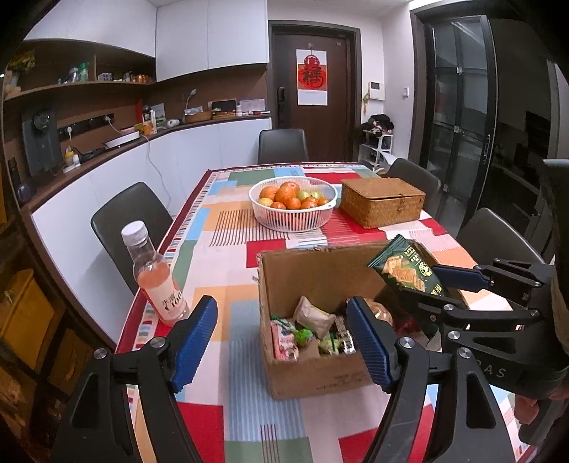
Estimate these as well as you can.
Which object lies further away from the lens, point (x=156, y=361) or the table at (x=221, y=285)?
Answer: table at (x=221, y=285)
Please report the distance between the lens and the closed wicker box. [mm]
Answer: 550
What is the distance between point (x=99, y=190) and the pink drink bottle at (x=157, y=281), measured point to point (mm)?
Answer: 874
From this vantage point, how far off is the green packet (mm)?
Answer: 157
